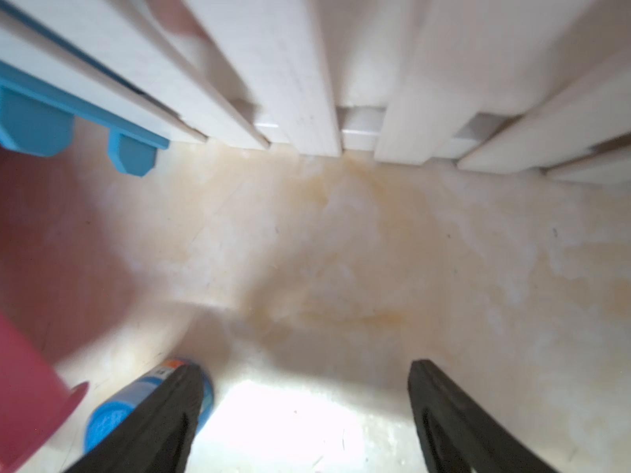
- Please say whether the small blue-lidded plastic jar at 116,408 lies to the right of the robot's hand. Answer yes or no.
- No
